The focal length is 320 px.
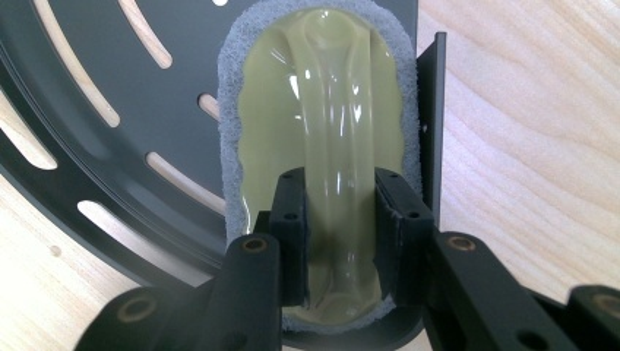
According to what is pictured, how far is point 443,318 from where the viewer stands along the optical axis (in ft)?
0.23

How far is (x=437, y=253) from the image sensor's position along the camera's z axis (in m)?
0.07

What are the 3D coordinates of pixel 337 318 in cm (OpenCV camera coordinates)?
(0.8, 4.2, 9.4)

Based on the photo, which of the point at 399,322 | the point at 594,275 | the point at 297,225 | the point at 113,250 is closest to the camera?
the point at 297,225

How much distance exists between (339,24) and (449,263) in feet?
0.23

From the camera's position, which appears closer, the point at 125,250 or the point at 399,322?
the point at 399,322

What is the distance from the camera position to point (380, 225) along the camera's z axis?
0.09 metres

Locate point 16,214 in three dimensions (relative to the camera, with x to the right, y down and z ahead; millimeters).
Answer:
(-158, 21, 171)

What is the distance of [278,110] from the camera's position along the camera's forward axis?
0.338ft

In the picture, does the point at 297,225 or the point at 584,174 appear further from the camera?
the point at 584,174

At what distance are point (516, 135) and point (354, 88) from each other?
10.4 cm

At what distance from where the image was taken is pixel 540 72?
145 mm

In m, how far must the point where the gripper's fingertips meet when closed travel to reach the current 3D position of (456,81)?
0.09

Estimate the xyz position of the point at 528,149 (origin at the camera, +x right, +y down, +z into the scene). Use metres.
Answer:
(0.104, -0.012, 0.150)

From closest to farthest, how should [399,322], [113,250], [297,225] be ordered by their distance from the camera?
[297,225]
[399,322]
[113,250]

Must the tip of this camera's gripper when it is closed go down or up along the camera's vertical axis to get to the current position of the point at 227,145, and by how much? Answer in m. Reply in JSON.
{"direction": "up", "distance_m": 0.019}

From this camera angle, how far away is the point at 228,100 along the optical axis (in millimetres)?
126

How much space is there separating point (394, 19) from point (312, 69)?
0.212 feet

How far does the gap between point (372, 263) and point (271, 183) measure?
4.4cm

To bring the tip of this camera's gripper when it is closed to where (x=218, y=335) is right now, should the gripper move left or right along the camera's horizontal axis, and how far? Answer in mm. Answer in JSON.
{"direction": "left", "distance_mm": 23}

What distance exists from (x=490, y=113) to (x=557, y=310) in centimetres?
11.0

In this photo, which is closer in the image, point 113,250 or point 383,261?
point 383,261

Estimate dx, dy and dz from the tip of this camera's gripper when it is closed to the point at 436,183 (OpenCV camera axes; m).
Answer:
(0.038, -0.003, 0.004)

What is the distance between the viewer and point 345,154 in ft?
0.29

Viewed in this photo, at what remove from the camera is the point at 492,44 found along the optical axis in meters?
0.14

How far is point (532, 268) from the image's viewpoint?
0.513 ft

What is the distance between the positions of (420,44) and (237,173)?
0.333 feet
